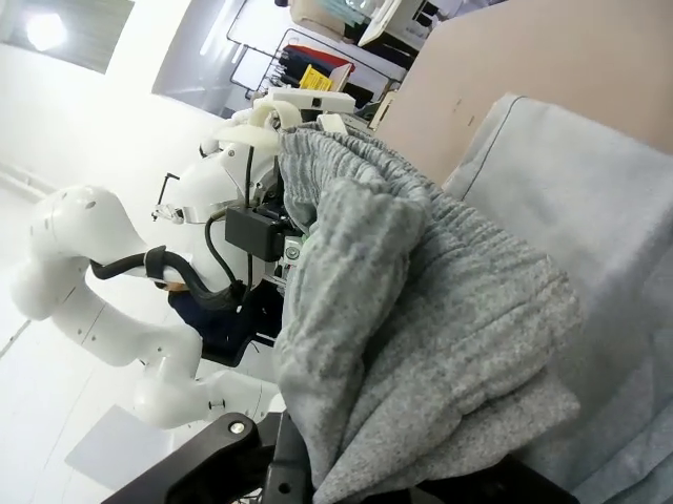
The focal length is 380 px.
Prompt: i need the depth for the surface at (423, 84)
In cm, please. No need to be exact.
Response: 56 cm or so.

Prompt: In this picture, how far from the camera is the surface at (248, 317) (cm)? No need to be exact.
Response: That's 282 cm.

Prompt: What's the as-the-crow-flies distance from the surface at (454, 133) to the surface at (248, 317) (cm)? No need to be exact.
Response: Just about 262 cm.

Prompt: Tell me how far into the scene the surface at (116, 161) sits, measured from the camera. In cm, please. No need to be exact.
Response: About 359 cm from the camera.

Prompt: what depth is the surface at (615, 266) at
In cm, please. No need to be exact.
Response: I'd say 15 cm.

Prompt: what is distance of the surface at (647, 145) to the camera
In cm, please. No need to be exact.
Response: It's roughly 15 cm from the lens.

